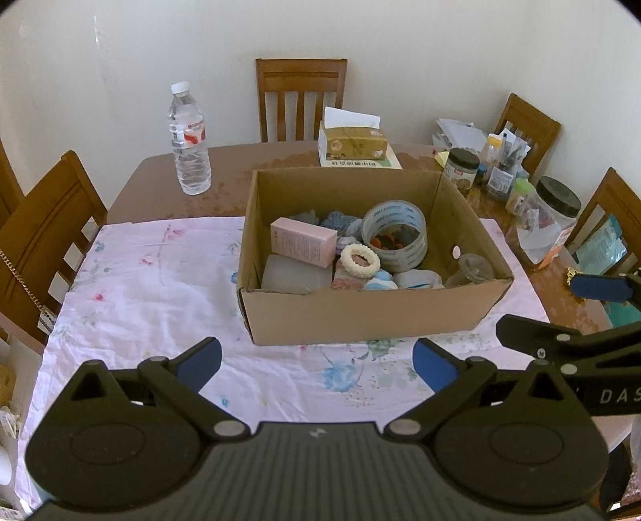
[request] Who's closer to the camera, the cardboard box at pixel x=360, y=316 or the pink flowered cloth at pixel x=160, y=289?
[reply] The cardboard box
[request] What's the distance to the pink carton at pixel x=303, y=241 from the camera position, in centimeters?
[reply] 35.5 cm
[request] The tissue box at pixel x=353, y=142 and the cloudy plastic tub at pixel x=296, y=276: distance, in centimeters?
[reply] 35.1 cm
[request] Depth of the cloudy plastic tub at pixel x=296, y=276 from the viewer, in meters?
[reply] 0.357 m
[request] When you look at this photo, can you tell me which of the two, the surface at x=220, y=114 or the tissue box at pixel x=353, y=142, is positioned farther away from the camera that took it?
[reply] The surface at x=220, y=114
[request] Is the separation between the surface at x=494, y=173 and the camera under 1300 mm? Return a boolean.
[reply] True
